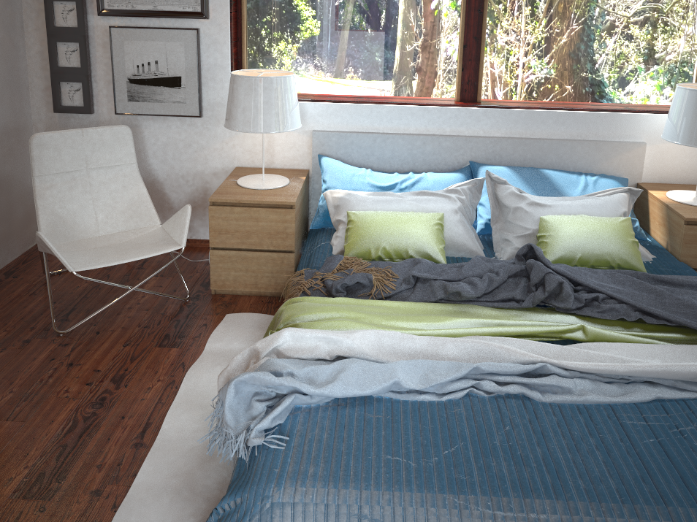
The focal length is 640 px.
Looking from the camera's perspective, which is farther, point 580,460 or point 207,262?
point 207,262

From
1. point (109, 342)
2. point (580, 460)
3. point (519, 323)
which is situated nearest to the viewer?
point (580, 460)

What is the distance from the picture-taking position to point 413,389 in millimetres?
2025

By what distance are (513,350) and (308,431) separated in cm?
71

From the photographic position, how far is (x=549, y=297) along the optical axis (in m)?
2.44

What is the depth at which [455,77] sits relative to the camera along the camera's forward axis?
3.56 meters

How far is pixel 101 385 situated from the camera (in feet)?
8.54

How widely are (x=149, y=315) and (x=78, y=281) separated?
584 mm

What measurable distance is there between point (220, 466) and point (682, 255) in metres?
2.31

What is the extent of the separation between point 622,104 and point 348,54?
1.61 m

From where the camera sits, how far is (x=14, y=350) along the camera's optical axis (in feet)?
9.22

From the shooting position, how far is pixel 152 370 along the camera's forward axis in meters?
2.70

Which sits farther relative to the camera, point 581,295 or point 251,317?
point 251,317

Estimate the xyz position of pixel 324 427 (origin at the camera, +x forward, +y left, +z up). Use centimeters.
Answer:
(192, 7, -46)

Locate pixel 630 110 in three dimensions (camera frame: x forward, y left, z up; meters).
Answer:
(3.47, -1.58, 0.83)

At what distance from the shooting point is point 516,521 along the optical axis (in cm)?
165

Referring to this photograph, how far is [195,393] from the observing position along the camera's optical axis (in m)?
2.55

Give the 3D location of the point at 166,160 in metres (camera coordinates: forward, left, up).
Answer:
(3.70, 1.07, 0.58)

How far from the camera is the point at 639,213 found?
356 centimetres

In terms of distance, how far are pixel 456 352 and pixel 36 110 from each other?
285cm

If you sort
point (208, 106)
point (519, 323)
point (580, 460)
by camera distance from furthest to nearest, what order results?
point (208, 106), point (519, 323), point (580, 460)

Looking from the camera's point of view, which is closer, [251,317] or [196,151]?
[251,317]

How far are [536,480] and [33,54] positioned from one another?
3345 mm
